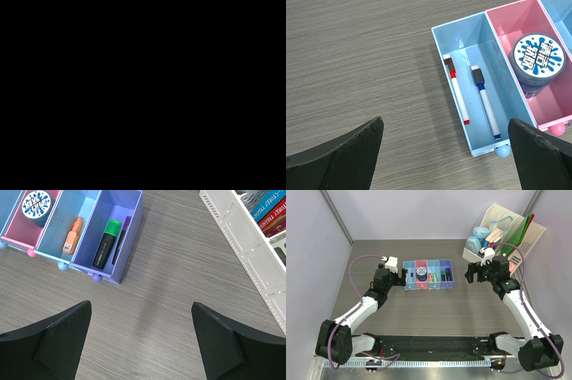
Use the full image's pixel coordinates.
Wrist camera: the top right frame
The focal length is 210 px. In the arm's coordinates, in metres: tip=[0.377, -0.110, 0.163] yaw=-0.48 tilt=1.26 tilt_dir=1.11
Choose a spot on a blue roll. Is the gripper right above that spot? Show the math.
Blue roll: pixel (537, 58)
Where the gripper would land: (453, 150)
Offset right in the picture: about 0.101 m
Offset up in the picture: about 0.096 m
Picture right, in the arm's axes = (cos(yaw), sin(yaw)) = (cos(-0.48), sin(-0.48)) = (0.887, -0.462)
Picture up, in the arm's axes = (-sin(yaw), cos(yaw)) = (0.462, 0.887)
Move = offset right * picture right + offset up * picture up = 0.101 * (0.887, -0.462) + 0.096 * (0.462, 0.887) = (0.134, 0.038) m
New position = tip + move = (0.377, -0.110) + (0.134, 0.038) = (0.511, -0.072) m
Length of the move = sqrt(0.134^2 + 0.038^2) = 0.139 m
Lined up (within 0.02 m)? 0.139 >= 0.02, so no
